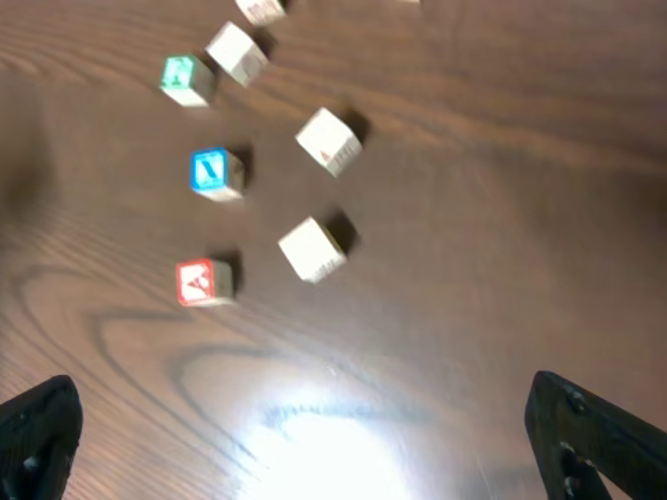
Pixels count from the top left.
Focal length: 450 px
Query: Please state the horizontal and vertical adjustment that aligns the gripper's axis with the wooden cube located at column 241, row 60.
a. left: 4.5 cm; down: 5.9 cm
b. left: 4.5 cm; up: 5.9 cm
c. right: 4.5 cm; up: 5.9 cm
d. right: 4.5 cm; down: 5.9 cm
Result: b
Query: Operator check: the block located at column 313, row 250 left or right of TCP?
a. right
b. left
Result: a
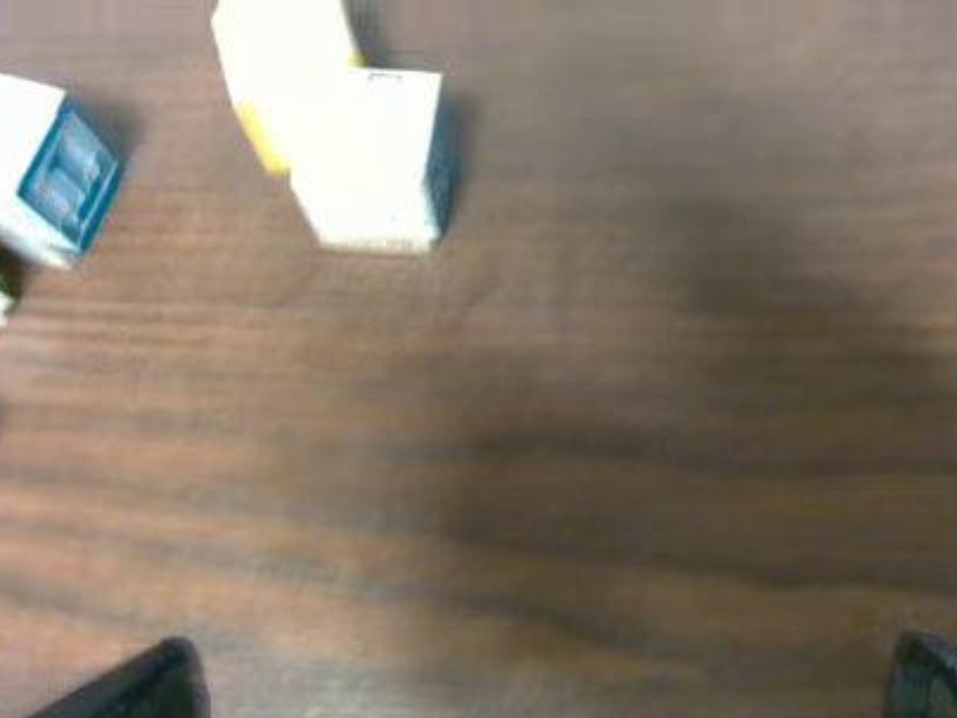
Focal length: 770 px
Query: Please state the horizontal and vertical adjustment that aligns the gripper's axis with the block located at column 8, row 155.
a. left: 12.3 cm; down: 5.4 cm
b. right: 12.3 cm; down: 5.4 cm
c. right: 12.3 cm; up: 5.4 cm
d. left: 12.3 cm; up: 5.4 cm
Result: d
